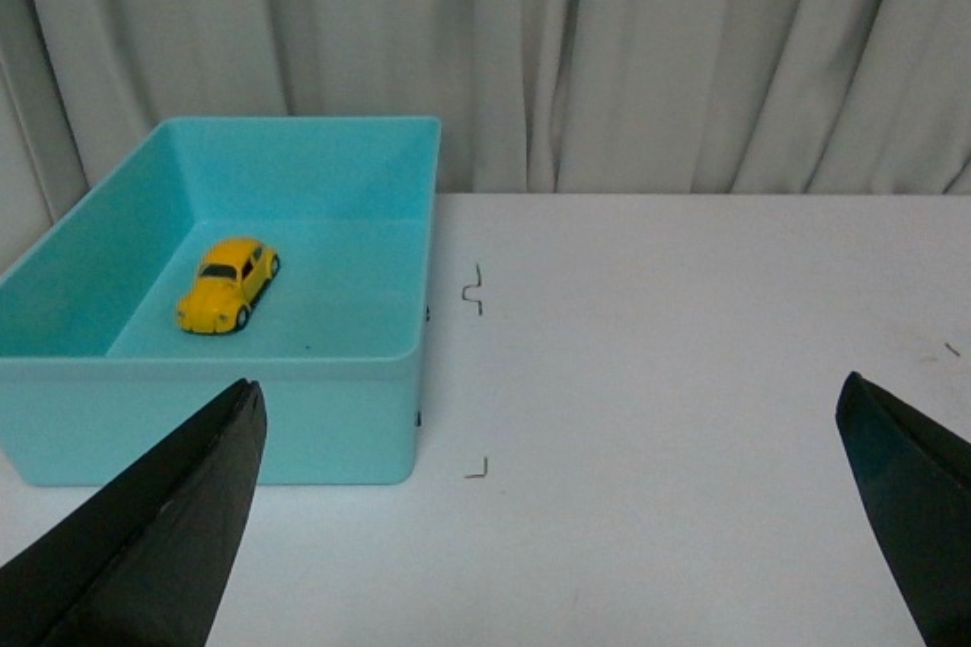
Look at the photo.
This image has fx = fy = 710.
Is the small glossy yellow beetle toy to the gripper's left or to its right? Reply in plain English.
Relative to my fingers, the small glossy yellow beetle toy is on my left.
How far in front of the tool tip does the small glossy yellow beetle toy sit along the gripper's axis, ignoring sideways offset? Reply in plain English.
Measured along the approach axis, the fingertips are short of the small glossy yellow beetle toy by 33.0 centimetres.
